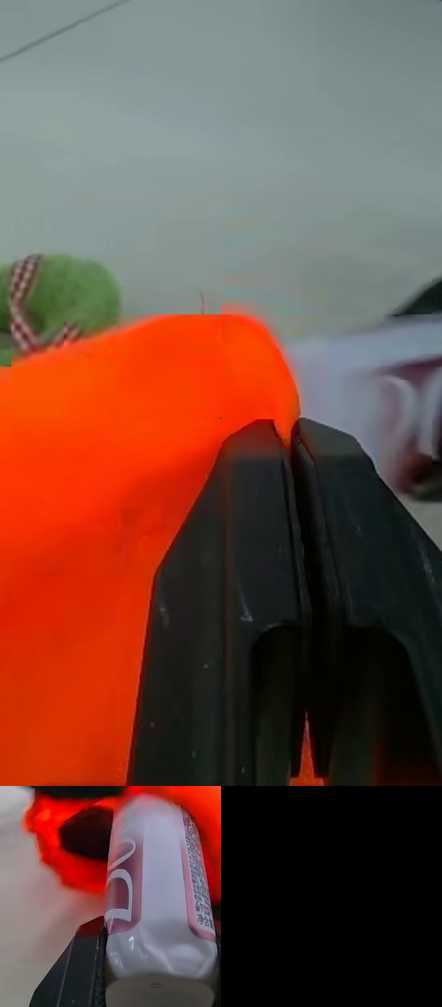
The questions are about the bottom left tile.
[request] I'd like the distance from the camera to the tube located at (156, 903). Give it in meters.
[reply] 0.076 m
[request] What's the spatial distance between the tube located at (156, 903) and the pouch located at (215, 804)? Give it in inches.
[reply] 2.0 in
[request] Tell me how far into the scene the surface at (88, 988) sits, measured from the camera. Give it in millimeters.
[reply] 62 mm
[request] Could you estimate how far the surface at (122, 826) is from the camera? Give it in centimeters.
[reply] 10.5 cm
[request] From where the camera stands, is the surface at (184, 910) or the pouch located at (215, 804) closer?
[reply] The surface at (184, 910)
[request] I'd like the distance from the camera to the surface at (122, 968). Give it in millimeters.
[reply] 69 mm
